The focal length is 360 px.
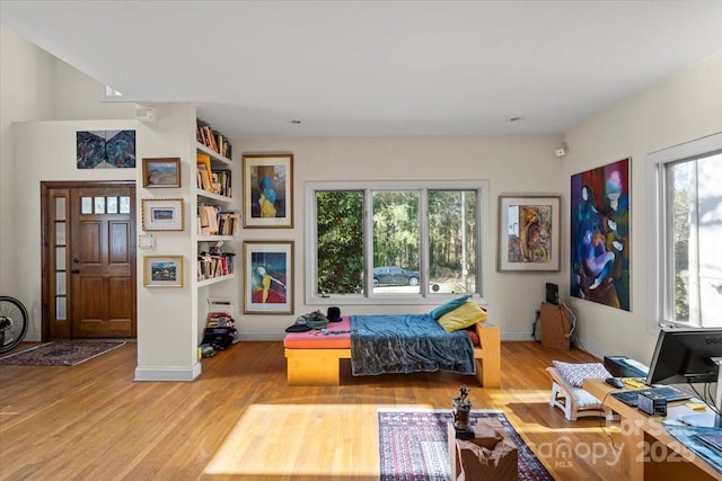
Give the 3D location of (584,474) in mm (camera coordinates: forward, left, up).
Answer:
(2111, -1308, -1371)

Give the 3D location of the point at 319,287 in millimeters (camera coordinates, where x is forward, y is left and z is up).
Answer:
(4941, 563, -648)

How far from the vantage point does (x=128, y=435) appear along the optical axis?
255 cm

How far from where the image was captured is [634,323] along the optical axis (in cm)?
347

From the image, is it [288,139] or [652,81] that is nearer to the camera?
[652,81]

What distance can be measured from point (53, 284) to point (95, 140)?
6.80ft

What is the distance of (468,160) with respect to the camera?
4.80 metres

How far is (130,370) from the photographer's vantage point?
383 centimetres

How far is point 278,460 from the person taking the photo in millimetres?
2238

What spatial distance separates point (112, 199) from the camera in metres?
5.00

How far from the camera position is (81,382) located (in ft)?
11.5

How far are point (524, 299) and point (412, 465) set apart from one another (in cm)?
326

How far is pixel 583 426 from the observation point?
8.68 feet

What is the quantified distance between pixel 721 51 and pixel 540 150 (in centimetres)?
217

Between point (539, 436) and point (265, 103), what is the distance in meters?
3.65

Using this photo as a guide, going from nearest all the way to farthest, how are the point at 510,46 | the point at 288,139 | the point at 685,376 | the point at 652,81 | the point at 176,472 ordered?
1. the point at 685,376
2. the point at 176,472
3. the point at 510,46
4. the point at 652,81
5. the point at 288,139

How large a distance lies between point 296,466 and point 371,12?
273 cm

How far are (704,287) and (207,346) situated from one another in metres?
4.92

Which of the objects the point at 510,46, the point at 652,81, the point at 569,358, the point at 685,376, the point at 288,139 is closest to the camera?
the point at 685,376

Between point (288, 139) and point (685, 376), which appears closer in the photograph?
point (685, 376)

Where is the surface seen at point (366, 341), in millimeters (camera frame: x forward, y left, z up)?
(3480, -49, -978)

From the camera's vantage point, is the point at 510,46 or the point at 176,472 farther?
the point at 510,46

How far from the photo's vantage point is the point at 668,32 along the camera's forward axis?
7.70 ft
